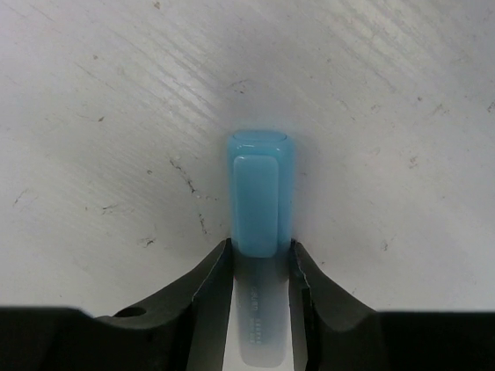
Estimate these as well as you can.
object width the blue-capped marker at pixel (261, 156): 0.8 inches
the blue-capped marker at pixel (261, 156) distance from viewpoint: 4.5 inches
